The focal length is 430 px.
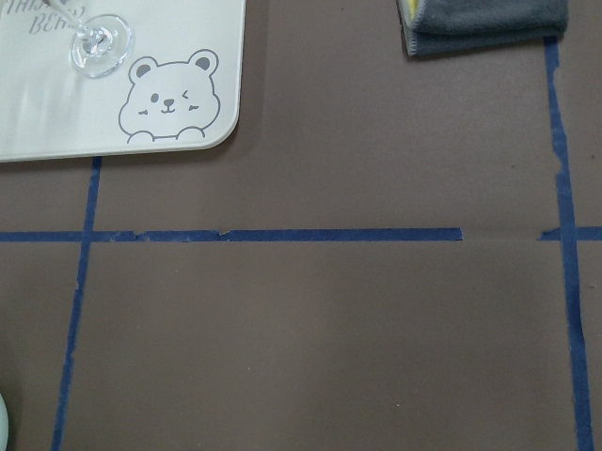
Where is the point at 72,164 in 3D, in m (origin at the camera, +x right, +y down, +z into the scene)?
(-0.221, -0.057, 0.419)

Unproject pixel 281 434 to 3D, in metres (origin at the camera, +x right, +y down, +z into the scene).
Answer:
(-0.015, 0.158, 0.325)

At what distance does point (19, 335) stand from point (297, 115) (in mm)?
319

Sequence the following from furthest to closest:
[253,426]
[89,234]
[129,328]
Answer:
[89,234], [129,328], [253,426]

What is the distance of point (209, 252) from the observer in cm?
36.9

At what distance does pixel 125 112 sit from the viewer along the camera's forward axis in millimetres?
417

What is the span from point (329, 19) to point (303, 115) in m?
0.10

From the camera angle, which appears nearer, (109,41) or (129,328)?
(129,328)

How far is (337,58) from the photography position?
0.38m

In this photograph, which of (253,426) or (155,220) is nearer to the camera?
(253,426)

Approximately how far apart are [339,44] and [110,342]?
32.6 centimetres

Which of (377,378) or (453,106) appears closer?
(377,378)

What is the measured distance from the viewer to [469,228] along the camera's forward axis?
32.7 centimetres

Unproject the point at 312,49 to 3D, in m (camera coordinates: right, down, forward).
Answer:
(0.009, -0.157, 0.390)

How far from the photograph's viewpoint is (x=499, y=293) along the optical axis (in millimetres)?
314

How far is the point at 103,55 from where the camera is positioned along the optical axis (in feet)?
1.42

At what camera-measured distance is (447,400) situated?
0.31m

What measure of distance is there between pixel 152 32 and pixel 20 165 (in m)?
0.19

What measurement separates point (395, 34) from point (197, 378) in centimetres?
33.3

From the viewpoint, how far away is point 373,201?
34.8 centimetres

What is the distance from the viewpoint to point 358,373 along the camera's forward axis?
32.3 cm

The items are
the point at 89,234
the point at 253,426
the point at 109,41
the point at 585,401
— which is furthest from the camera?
the point at 109,41

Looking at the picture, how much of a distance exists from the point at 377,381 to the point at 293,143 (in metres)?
0.20
